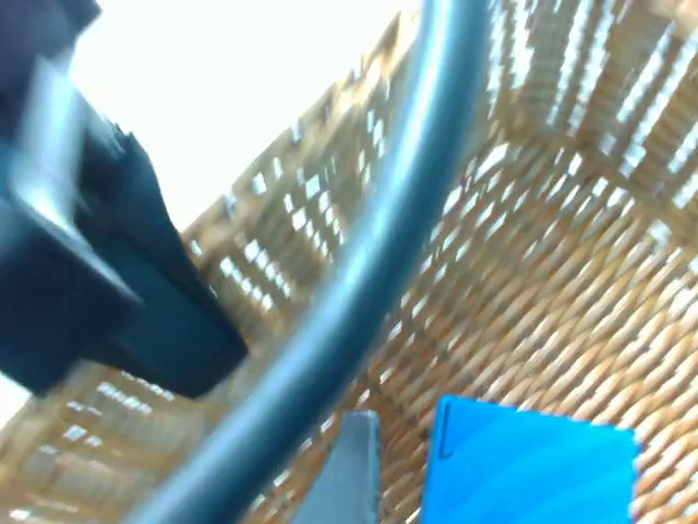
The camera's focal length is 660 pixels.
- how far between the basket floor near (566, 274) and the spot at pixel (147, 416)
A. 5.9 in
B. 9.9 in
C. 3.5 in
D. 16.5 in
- A
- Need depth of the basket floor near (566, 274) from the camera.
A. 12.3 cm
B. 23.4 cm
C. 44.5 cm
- B
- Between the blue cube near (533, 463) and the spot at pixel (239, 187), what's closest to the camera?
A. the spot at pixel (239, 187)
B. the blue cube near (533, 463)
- B
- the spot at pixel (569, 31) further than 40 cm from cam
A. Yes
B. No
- B
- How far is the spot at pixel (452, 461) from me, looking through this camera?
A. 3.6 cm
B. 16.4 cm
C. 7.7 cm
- B
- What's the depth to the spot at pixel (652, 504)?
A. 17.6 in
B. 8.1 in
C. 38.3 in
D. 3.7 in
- B
